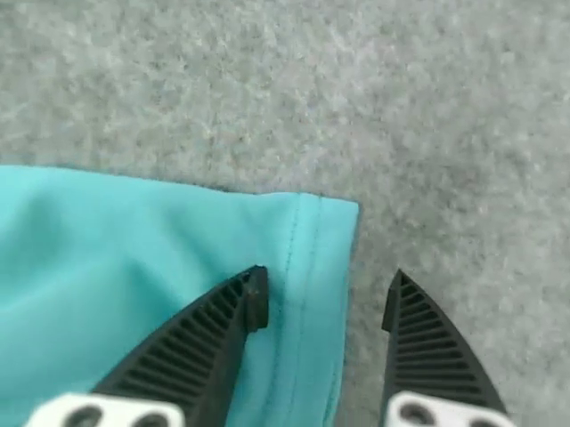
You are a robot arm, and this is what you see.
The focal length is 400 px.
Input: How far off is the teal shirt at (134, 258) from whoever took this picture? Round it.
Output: 11cm, roughly.
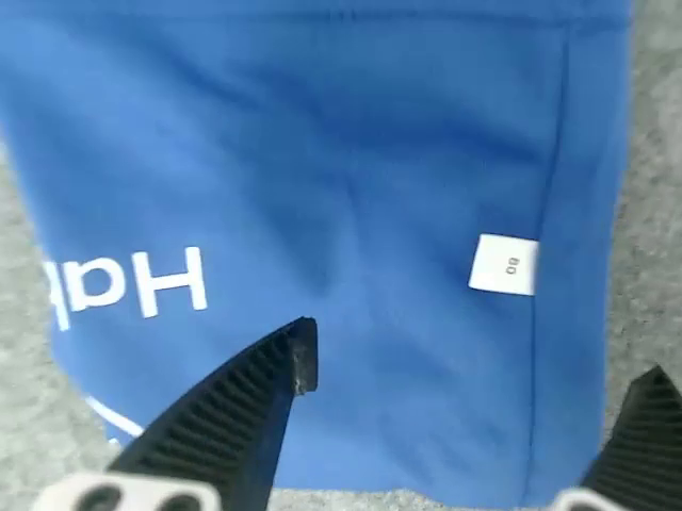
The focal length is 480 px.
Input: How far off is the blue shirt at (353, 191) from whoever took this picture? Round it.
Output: 14cm, roughly.
